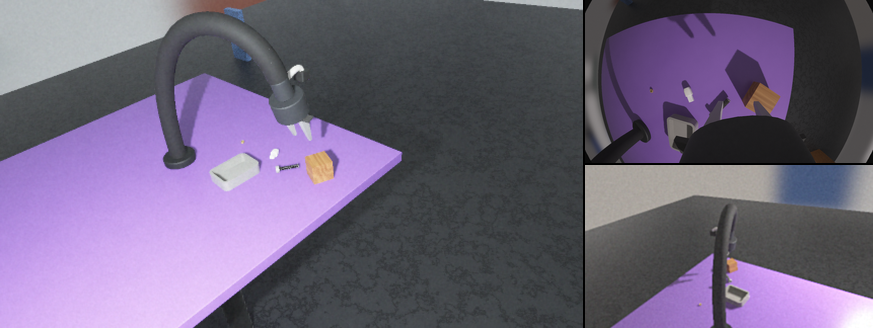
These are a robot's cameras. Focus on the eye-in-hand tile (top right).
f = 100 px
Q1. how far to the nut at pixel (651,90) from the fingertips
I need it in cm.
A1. approx. 25.6cm

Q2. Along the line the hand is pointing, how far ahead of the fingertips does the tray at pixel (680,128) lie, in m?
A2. approx. 0.055m

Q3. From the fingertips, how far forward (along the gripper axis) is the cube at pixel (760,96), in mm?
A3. approx. 40mm

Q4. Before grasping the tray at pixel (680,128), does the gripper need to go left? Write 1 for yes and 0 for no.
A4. 1

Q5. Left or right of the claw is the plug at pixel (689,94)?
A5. left

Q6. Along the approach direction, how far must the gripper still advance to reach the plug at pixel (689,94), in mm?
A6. approx. 71mm

